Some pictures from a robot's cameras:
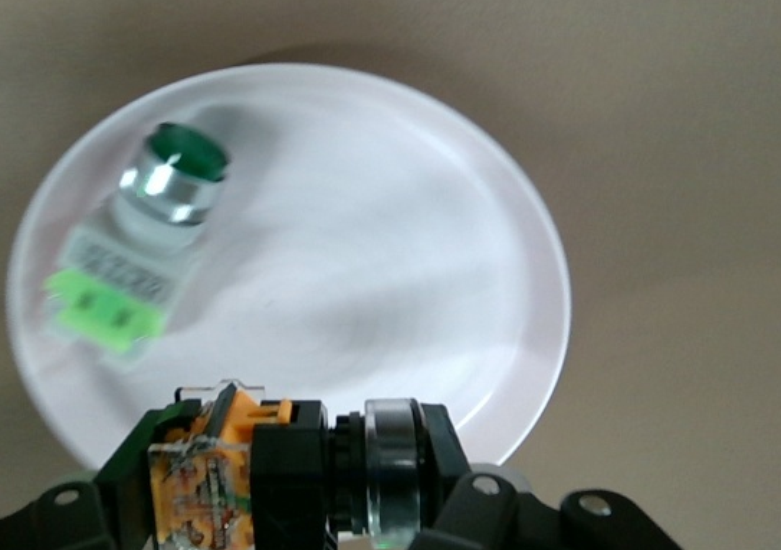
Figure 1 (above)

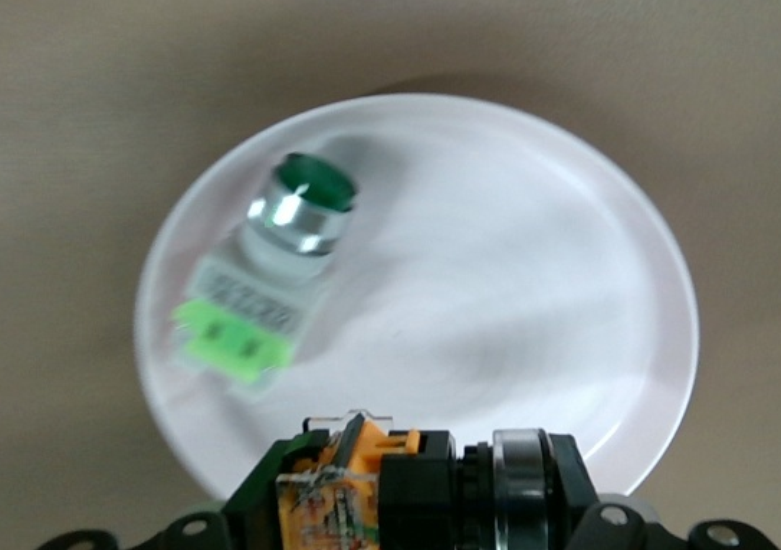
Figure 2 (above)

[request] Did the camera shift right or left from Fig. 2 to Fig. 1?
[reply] right
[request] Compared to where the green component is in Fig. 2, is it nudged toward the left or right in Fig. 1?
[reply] left
